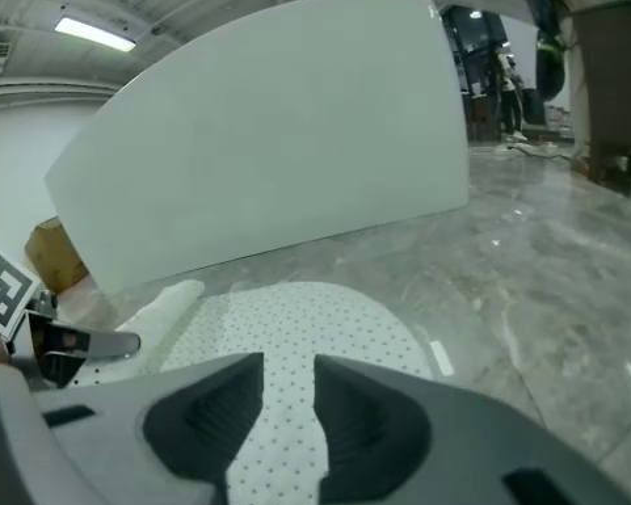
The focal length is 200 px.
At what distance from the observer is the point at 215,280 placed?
1.414ft

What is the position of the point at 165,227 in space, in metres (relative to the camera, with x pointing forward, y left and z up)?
(0.449, 0.404, 0.072)

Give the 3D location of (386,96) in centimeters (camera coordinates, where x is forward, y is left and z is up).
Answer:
(35.2, -15.6, 32.7)

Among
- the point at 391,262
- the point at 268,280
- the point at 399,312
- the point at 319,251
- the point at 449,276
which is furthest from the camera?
the point at 319,251

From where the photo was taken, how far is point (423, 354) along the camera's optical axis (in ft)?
0.599

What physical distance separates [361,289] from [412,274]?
85mm

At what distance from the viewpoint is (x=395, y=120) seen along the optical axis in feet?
1.230

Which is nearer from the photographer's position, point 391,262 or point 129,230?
point 391,262

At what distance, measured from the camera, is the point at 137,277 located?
517 millimetres

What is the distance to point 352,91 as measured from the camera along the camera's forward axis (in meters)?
0.345

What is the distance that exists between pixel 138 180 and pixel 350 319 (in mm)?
590

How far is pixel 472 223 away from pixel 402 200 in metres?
0.169

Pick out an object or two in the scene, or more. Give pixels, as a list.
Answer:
- flat mat [302, 320]
- cardboard box [53, 252]

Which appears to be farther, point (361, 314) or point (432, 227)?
point (432, 227)

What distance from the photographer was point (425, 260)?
321 mm

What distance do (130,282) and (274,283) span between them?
1.986 feet

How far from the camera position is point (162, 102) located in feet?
1.019

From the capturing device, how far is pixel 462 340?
183 mm
